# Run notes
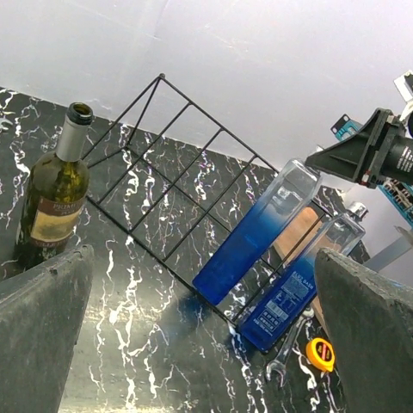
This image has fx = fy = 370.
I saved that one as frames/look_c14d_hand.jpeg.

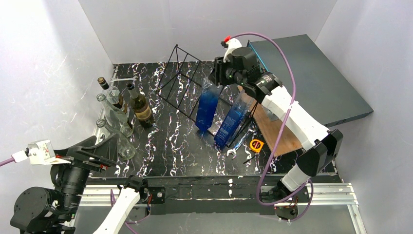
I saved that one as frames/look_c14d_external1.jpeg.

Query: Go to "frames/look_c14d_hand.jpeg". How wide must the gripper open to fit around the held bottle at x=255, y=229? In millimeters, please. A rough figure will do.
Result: 58
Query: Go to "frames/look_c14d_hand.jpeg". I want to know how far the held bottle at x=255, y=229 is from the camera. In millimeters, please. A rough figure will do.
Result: 583
